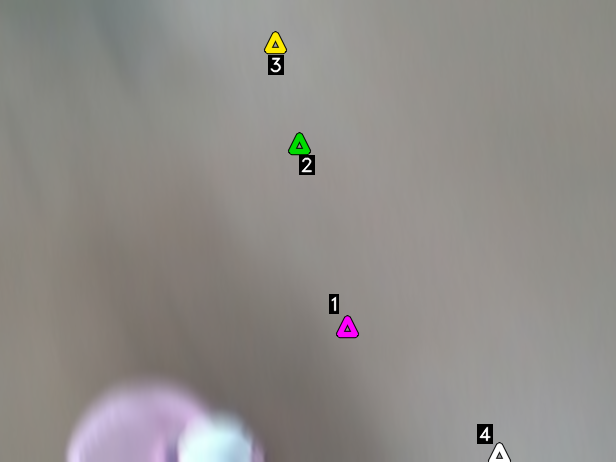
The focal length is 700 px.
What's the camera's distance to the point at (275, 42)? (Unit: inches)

Roughly 21.2 inches.

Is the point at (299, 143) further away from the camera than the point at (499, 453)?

yes

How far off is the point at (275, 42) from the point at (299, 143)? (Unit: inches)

Roughly 3.5 inches in a straight line.

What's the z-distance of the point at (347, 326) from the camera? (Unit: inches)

About 17.6 inches from the camera.

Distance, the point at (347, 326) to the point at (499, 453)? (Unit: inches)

About 4.7 inches apart.

